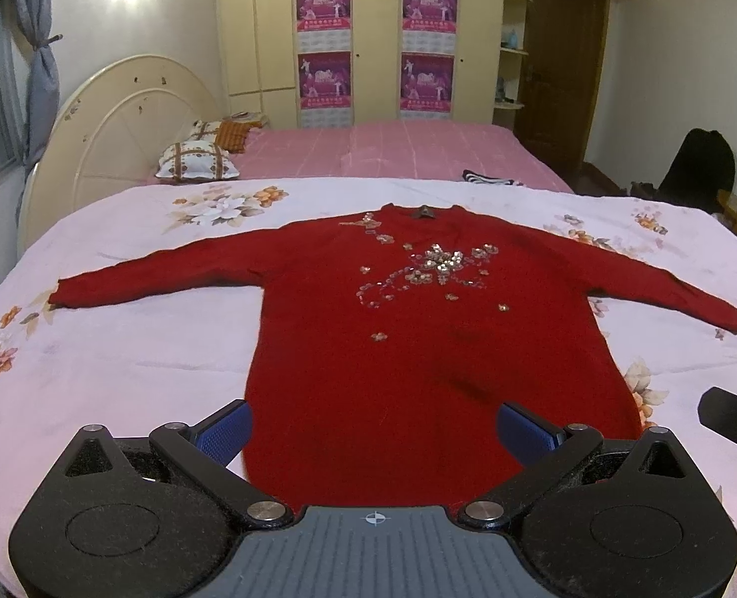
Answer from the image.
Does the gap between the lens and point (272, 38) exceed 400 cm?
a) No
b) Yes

a

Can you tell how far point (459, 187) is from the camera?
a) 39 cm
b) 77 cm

b

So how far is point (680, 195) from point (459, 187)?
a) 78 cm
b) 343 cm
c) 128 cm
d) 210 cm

d

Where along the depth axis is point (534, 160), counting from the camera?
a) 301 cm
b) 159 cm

b

